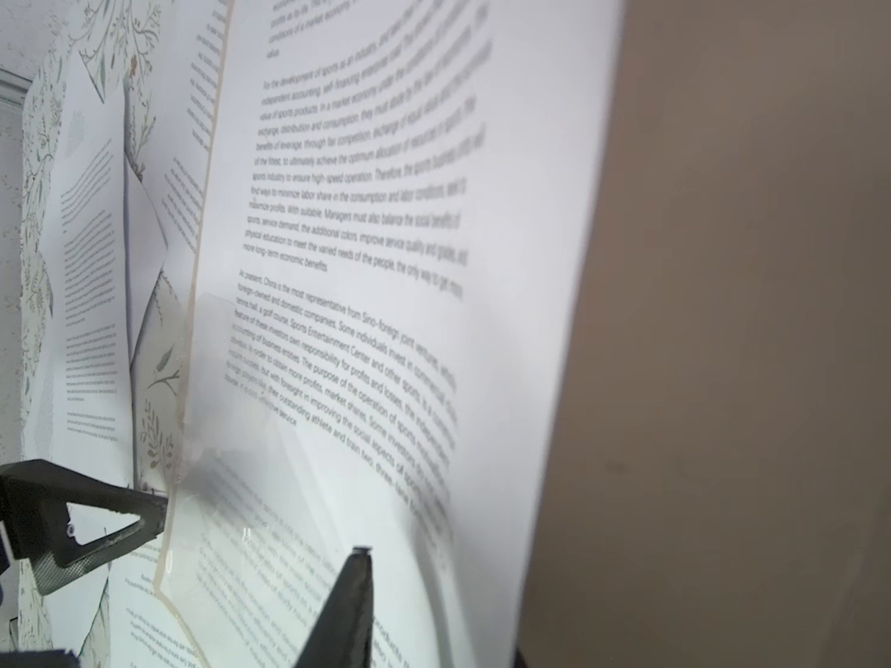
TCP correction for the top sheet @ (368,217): Left: 1.0cm, then up: 6.7cm
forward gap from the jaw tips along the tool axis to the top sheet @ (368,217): 5.8cm
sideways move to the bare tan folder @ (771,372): Right: 6.1cm
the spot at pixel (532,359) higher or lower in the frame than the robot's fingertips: Higher
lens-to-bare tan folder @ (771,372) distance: 6.6cm
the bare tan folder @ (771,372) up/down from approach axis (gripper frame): Up: 5.4cm
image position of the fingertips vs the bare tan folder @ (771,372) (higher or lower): Lower
